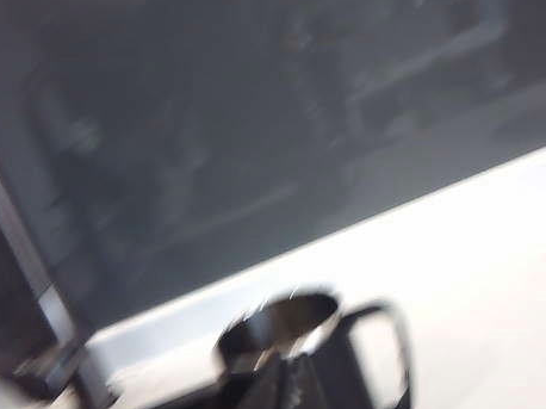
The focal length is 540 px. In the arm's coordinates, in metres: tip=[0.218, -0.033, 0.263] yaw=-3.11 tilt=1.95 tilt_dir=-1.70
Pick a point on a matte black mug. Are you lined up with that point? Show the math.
Matte black mug: pixel (295, 327)
Going straight down, the gripper lands: below the picture
Gap right in the picture ≈ -0.070 m
Gap up in the picture ≈ 0.266 m
Picture right, in the arm's axes = (cos(yaw), sin(yaw)) = (cos(-3.11), sin(-3.11)) = (-1.000, -0.032)
Picture up, in the arm's axes = (-sin(yaw), cos(yaw)) = (0.032, -1.000)
Move = gap right × picture right + gap up × picture up = -0.070 × (-1.000, -0.032) + 0.266 × (0.032, -1.000) = (0.079, -0.264) m
Target = tip + move = (0.218, -0.033) + (0.079, -0.264) = (0.297, -0.297) m
Distance to move = √(0.079² + (-0.264)²) = 0.276 m
Lined up (within 0.02 m)? 0.276 ≥ 0.02, so no
